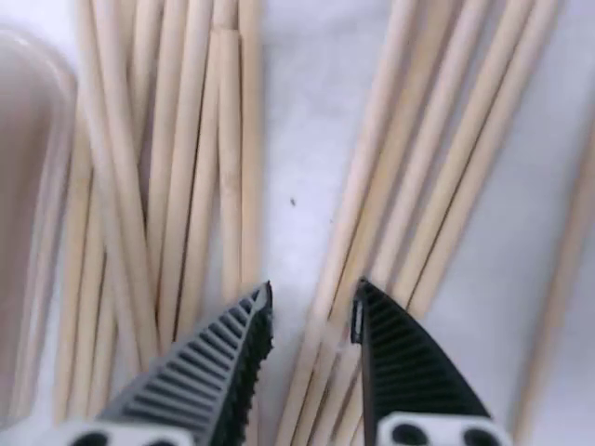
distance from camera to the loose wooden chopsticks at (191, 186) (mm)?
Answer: ~124 millimeters
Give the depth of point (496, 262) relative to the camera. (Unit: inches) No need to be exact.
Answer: ~5 inches
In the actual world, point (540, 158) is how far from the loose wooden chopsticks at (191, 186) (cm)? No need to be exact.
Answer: ~10 centimeters
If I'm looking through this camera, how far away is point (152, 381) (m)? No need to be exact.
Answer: ~0.09 meters
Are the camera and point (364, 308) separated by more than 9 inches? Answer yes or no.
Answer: no
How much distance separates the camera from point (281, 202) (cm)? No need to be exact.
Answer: ~12 centimeters
